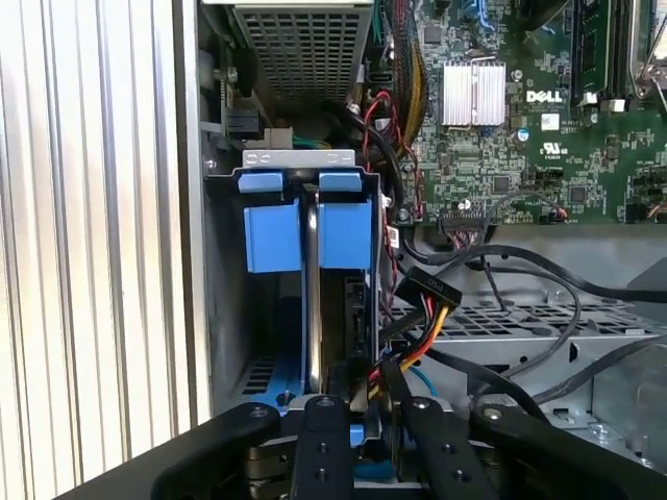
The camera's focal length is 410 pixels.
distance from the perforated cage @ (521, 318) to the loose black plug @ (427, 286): 14 cm
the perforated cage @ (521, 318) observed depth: 27 cm
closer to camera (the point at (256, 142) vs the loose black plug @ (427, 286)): The loose black plug @ (427, 286)
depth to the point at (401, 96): 23 cm
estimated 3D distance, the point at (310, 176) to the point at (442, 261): 16 cm
